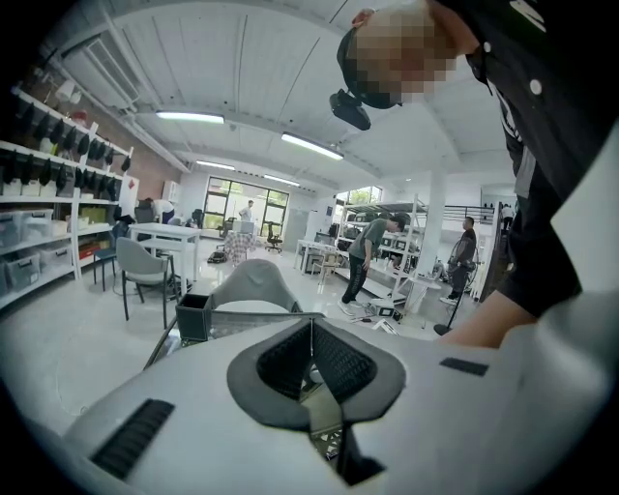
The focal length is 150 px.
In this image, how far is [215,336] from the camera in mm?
384

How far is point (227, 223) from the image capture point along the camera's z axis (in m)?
4.227

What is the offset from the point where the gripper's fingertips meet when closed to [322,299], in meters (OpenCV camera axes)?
(0.212, 0.847, 2.228)

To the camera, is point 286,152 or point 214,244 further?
point 214,244

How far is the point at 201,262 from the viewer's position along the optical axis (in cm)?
271.5

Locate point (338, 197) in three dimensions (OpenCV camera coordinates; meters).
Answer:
(1.145, -1.855, 5.409)

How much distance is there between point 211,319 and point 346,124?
2.914m

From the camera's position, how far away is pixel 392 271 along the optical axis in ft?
7.892

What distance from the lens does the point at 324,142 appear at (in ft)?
8.665

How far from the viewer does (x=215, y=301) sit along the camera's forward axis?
0.680m

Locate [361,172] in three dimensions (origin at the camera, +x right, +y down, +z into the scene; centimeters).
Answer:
(141.8, -200.0, 361.1)

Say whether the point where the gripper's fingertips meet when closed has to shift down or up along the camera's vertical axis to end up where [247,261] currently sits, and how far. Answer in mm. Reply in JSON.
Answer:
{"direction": "down", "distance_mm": 51}

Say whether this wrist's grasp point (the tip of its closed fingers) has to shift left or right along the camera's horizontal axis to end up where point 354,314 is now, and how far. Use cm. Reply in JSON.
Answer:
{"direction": "right", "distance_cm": 64.8}

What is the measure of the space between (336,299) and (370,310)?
0.613m

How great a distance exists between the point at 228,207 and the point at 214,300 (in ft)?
16.216

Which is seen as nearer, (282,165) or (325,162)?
(325,162)

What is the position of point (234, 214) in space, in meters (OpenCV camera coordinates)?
(-2.679, -1.127, 4.816)

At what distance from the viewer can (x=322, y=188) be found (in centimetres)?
513.2

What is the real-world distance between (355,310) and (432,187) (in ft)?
8.536

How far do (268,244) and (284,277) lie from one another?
2.647 meters

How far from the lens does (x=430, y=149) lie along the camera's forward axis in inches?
72.57

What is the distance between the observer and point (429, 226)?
2.139 m

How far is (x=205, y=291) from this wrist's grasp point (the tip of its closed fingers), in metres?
2.284

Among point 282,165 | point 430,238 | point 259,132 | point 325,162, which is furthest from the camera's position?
point 282,165

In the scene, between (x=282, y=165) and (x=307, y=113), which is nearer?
(x=307, y=113)

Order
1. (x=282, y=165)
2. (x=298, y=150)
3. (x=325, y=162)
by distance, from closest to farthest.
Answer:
(x=298, y=150) → (x=325, y=162) → (x=282, y=165)

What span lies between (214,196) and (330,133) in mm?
4343
